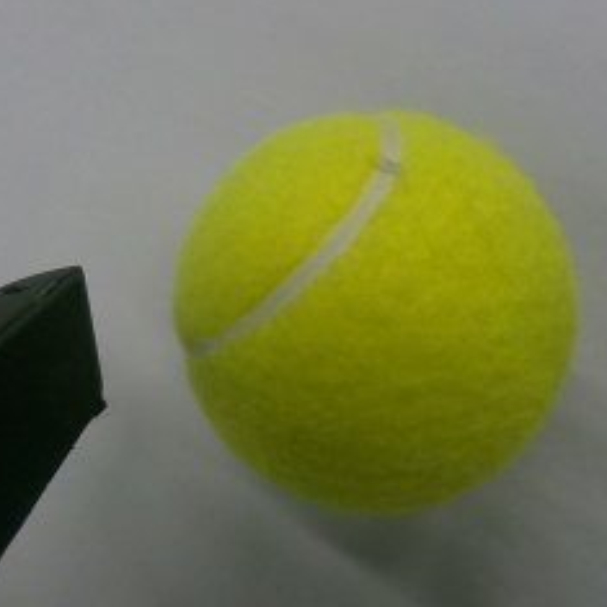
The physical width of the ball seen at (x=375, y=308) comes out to 59 mm.
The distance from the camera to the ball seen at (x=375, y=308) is 69 mm.
